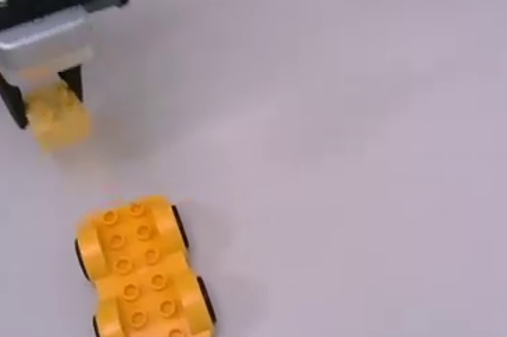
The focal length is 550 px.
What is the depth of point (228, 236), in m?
0.329
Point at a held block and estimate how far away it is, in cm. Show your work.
Location: (59, 117)
Edge pixels: (43, 87), (71, 144)
Size in the image = √((71 − 43)² + (144 − 87)²) = 64 px
True size ≈ 3.8 cm
Distance = focal length × true size / size in the image = 550 × 3.8 / 64 = 32.7 cm
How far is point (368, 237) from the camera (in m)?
0.324
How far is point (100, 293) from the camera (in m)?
0.292
